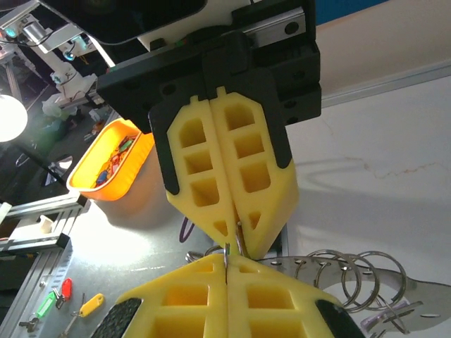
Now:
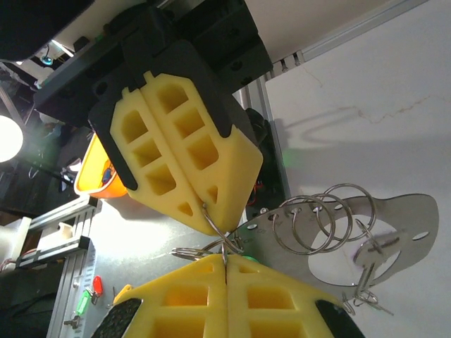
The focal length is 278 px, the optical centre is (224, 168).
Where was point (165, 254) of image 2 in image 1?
[146, 268]
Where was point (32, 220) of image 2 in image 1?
[11, 207]
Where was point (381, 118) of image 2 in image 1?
[386, 175]
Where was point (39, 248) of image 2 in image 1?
[11, 238]
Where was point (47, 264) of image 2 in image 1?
[16, 256]
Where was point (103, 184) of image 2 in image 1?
[96, 185]
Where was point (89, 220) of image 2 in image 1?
[73, 218]
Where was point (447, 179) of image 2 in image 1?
[444, 245]
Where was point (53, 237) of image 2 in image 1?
[30, 229]
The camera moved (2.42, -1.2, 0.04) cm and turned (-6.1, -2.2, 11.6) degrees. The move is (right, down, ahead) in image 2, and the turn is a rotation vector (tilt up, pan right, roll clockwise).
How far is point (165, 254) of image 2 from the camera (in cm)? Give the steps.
Match in image 1: (146, 268)
Lens distortion: small
Corrected for the turn = (146, 268) rotated by (6.1, 2.2, -11.6) degrees = (178, 247)
Shift in x = 178 − 165 = 13 px
Pixels from centre = 178 − 224 = -46 px
Depth = (focal length × move right − pixels from centre × move ahead) ÷ shift = (278 × 2.42 − (-46) × 0.04) ÷ 13 = (672.76 − (-1.84)) ÷ 13 = 674.6 ÷ 13 = 51.9 cm
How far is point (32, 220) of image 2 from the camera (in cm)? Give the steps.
Match in image 1: (11, 207)
Lens distortion: small
Corrected for the turn = (11, 207) rotated by (6.1, 2.2, -11.6) degrees = (39, 216)
Shift in x = 39 − 32 = 7 px, too small to triangulate
Depth by eye ≈ 82.0 cm
